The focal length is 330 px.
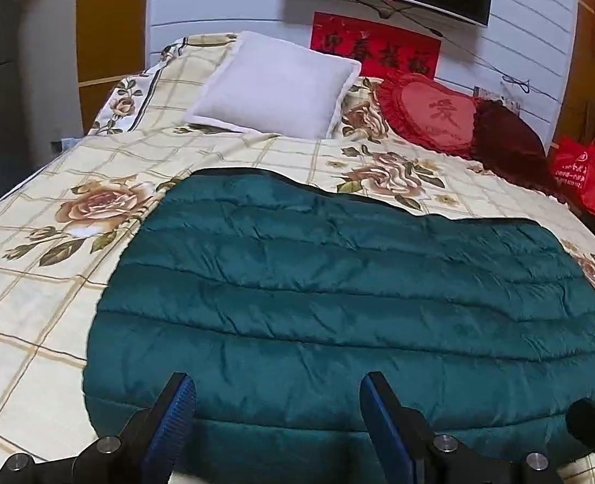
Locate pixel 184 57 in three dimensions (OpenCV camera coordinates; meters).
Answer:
(-0.343, -0.603, 0.903)

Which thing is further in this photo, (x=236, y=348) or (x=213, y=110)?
(x=213, y=110)

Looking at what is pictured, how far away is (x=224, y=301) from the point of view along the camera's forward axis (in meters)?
0.18

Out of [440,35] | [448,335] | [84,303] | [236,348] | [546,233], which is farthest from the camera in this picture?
[440,35]

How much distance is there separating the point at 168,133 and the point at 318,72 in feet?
1.48

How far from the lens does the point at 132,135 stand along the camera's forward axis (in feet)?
2.39

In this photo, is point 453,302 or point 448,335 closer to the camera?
point 448,335

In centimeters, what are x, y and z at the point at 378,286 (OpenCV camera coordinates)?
(5.0, 2.7, 20.1)

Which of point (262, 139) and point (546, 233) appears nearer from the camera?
point (546, 233)

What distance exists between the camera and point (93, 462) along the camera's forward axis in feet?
0.18

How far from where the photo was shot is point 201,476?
0.495ft

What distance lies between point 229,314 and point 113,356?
66mm

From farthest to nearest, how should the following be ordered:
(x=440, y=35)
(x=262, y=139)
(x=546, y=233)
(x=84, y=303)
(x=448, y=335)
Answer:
(x=440, y=35)
(x=262, y=139)
(x=546, y=233)
(x=84, y=303)
(x=448, y=335)

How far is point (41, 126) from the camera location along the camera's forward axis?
3.973ft

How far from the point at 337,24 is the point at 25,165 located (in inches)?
61.65

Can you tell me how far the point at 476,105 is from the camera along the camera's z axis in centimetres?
110.7

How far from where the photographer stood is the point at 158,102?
90.3 cm

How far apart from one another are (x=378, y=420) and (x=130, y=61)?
1438 mm

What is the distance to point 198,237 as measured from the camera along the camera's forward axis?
0.718ft

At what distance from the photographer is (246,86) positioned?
32.76 inches

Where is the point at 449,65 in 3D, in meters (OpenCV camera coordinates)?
(0.599, -0.721, 1.095)

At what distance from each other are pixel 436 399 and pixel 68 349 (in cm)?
29.1

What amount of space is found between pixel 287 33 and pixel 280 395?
126.8 centimetres
